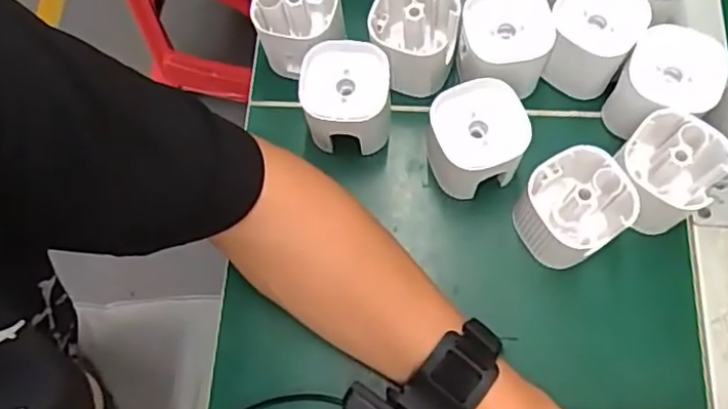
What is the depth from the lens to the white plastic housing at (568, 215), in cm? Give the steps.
Edges: (522, 243), (621, 168)
Physical size parallel to the image plane ≈ 7.4 cm
Size in pixels = √((621 − 522)² + (243 − 168)²) = 124 px
Focal length ≈ 650 px
Depth = focal length × physical size / size in pixels = 650 × 7.4 / 124 = 38.8 cm
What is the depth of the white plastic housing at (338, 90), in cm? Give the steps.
Edges: (330, 40), (330, 153)
Physical size parallel to the image plane ≈ 7.4 cm
Size in pixels = 153 − 40 = 113 px
Depth = focal length × physical size / size in pixels = 650 × 7.4 / 113 = 42.6 cm
